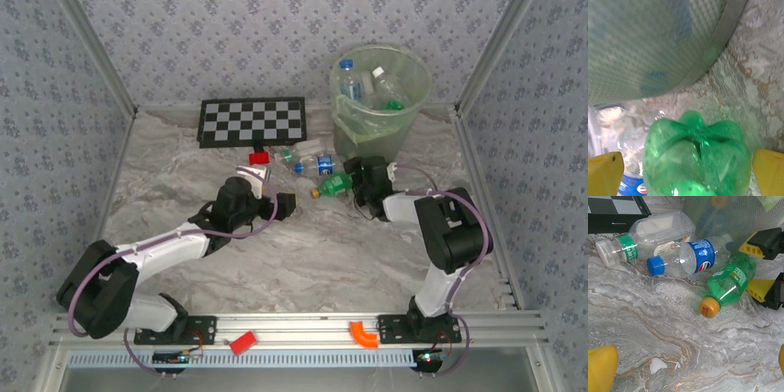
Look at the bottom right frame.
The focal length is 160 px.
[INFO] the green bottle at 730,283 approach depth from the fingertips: 16.8 cm
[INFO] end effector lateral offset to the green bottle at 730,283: 5.2 cm right
